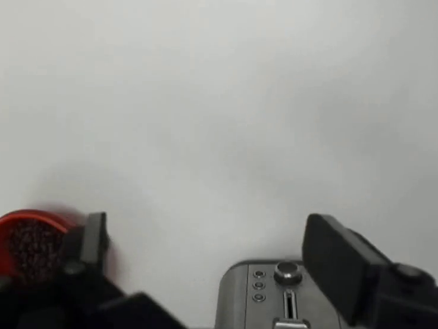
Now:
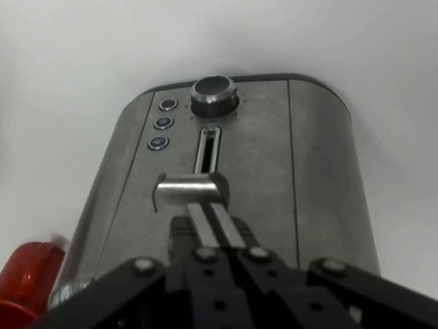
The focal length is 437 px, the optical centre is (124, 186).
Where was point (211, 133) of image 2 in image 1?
[289, 294]
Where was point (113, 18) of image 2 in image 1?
[222, 220]
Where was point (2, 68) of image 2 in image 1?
[145, 239]
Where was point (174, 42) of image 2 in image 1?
[256, 237]
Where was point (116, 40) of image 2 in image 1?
[221, 232]
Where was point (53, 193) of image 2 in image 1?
hidden
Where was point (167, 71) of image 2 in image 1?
[250, 251]
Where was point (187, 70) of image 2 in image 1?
[263, 252]
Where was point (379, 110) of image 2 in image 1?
hidden
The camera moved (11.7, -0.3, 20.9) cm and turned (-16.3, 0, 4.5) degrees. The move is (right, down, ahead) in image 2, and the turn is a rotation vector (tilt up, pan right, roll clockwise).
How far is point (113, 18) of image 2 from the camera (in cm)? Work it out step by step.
Match in image 1: (222, 220)
Lens distortion: small
With the camera's turn undone = (222, 220) rotated by (16.3, 0, -4.5) degrees = (222, 86)
Shift in x = 222 − 113 = 109 px
Pixels from centre = 222 − 124 = 98 px
Depth = (focal length × move right − pixels from centre × move ahead) / shift = (437 × 11.7 − 98 × 20.9) / 109 = (5112.9 − 2048.2) / 109 = 3064.7 / 109 = 28.1 cm
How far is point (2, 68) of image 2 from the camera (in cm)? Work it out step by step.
Match in image 1: (145, 239)
Lens distortion: small
With the camera's turn undone = (145, 239) rotated by (16.3, 0, -4.5) degrees = (144, 112)
Shift in x = 144 − 2 = 142 px
Pixels from centre = 144 − 124 = 20 px
Depth = (focal length × move right − pixels from centre × move ahead) / shift = (437 × 11.7 − 20 × 20.9) / 142 = (5112.9 − 418) / 142 = 4694.9 / 142 = 33.1 cm
